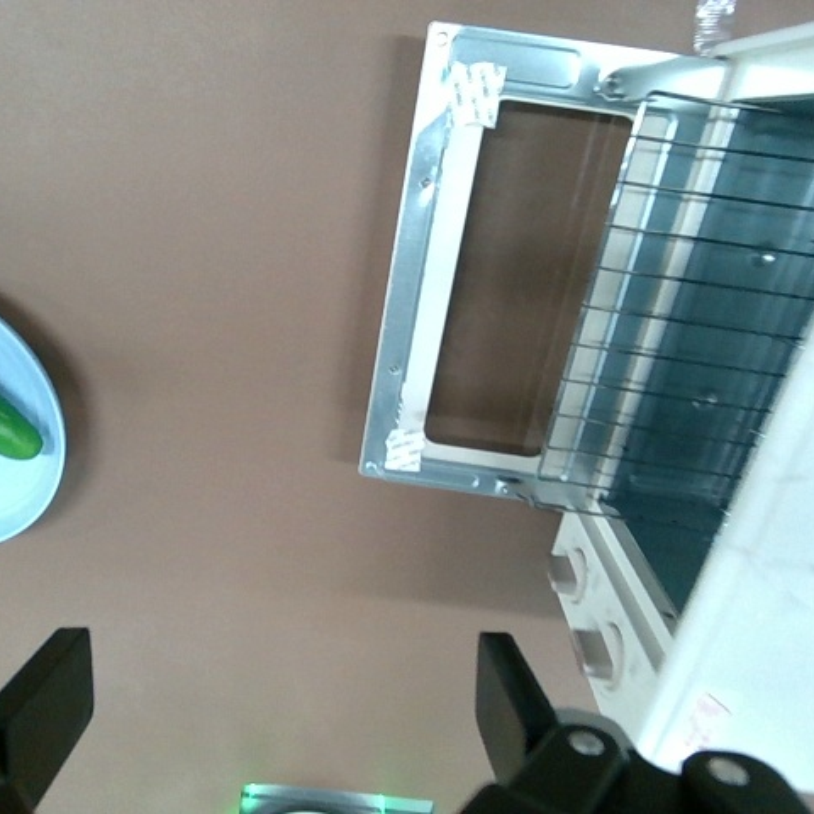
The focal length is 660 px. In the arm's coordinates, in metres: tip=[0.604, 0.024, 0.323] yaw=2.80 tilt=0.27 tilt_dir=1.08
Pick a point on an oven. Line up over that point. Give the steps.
Oven: at (626, 340)
Where the gripper would land: (343, 303)
Offset right in the image ≈ 0.183 m
Offset up in the image ≈ -0.017 m
Image right, in the arm's axes = (cos(yaw), sin(yaw)) = (cos(2.80), sin(2.80)) = (-0.942, 0.335)
Image up, in the arm's axes = (-sin(yaw), cos(yaw)) = (-0.335, -0.942)
Move = offset right * image right + offset up * image up = 0.183 * (-0.942, 0.335) + (-0.017) * (-0.335, -0.942) = (-0.167, 0.077) m
New position = tip + move = (0.604, 0.024) + (-0.167, 0.077) = (0.437, 0.101) m
Length of the move = sqrt((-0.167)^2 + 0.077^2) = 0.184 m
Already lined up (within 0.02 m)? 0.184 >= 0.02, so no
